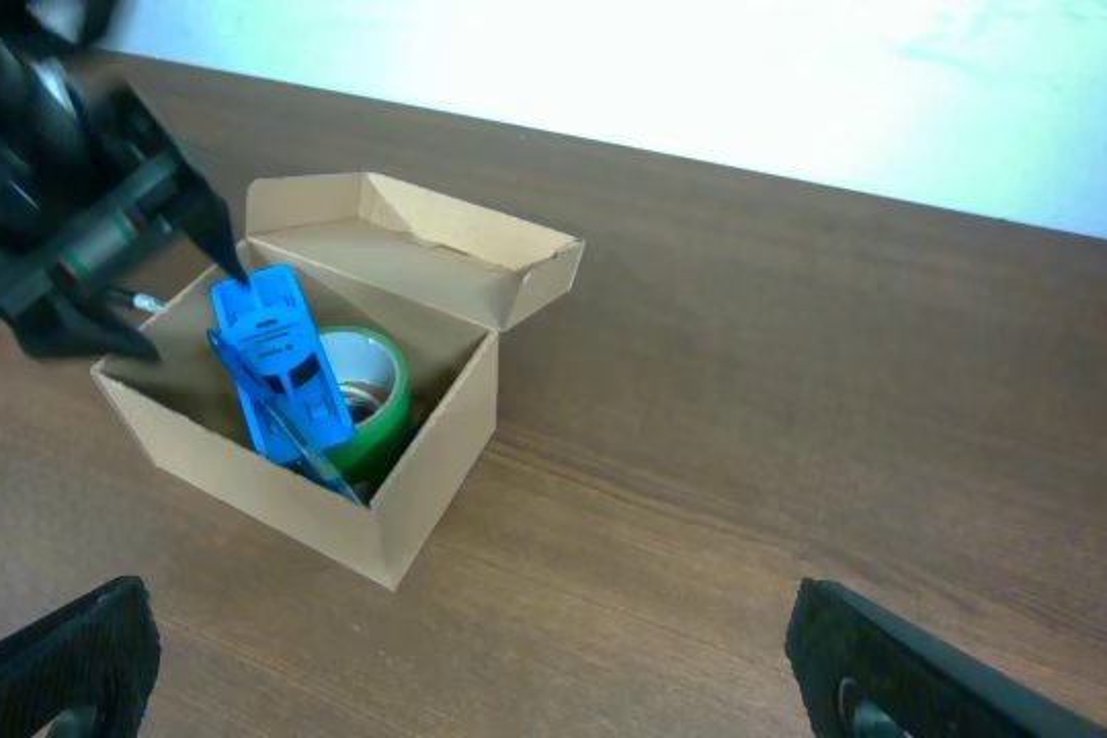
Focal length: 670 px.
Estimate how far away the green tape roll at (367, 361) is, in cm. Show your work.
True size ≈ 9.7 cm
Edge pixels: (363, 329), (371, 483)
Size in pixels = √((371 − 363)² + (483 − 329)²) = 154 px
Distance from the camera = focal length × true size / size in pixels = 670 × 9.7 / 154 = 42.2 cm
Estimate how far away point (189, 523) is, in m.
0.423
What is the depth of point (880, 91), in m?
0.590
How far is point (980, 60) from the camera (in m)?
0.547
